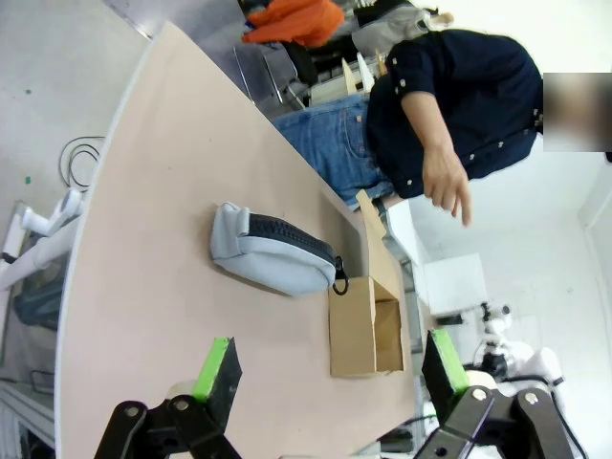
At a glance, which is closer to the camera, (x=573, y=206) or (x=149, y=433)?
(x=149, y=433)

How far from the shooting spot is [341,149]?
0.845 metres

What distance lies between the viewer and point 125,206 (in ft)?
0.987

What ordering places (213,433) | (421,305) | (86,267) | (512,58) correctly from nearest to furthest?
(213,433) < (86,267) < (512,58) < (421,305)

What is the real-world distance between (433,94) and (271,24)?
5.879 feet

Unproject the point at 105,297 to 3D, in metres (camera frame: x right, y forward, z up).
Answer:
(-0.173, 0.261, -0.054)

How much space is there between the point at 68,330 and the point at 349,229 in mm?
713

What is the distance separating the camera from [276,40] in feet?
6.823

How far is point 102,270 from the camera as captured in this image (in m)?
0.264

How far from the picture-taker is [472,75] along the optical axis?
0.659m

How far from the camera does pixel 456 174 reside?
22.22 inches

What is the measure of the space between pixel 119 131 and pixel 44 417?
1.427 ft

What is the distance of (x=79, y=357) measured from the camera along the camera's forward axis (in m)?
0.224

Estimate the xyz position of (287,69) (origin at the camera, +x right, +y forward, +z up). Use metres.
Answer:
(-0.174, 2.888, 1.496)

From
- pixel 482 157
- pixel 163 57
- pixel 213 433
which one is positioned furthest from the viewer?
pixel 482 157

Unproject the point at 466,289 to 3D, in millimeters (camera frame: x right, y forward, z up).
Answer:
(1149, 2296, -392)

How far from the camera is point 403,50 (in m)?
0.642

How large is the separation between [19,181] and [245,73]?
178.3 centimetres

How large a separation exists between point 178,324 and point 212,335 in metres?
0.052

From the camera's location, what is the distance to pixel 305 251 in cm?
42.6

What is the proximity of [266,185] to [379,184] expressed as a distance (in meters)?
0.451

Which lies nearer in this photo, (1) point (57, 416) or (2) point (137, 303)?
(1) point (57, 416)

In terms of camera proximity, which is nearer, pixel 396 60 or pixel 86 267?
pixel 86 267
